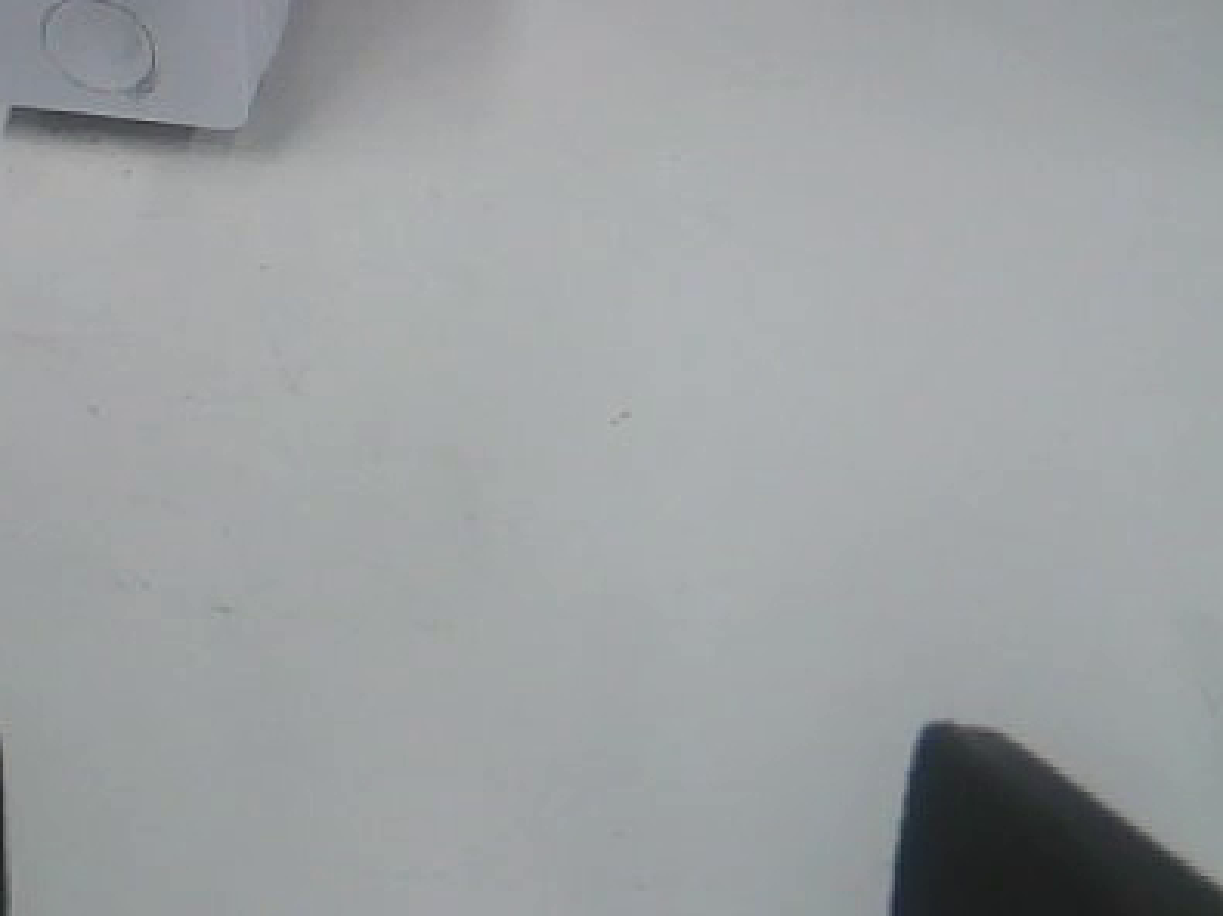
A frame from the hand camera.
To fit around the round button @ 97,44, the fingers should spread 4 cm.
